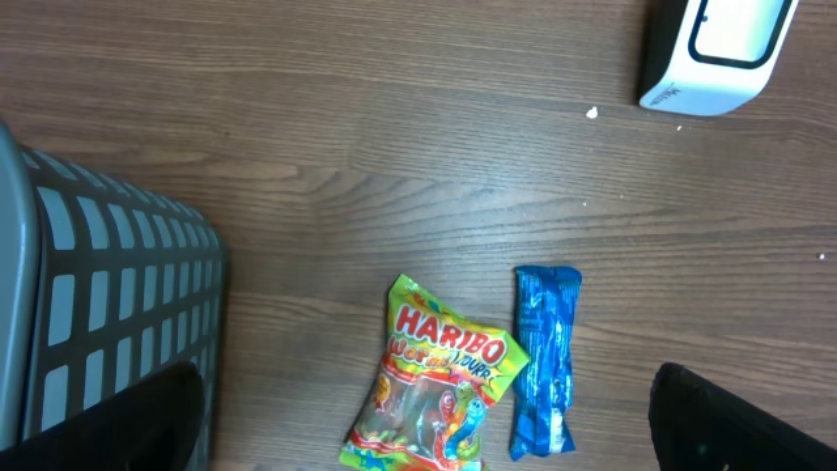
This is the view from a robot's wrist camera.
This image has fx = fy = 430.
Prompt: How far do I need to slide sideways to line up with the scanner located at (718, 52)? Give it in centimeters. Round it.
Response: Right: 25 centimeters

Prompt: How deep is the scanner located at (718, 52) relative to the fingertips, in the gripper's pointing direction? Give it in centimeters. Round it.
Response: Roughly 31 centimeters

